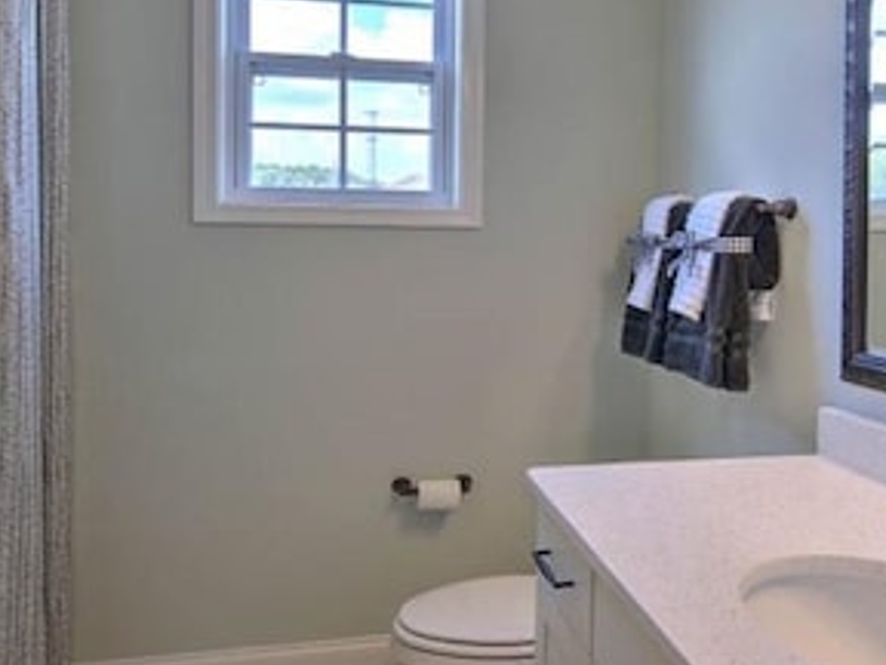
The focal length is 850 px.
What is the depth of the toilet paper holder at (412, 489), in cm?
237.3
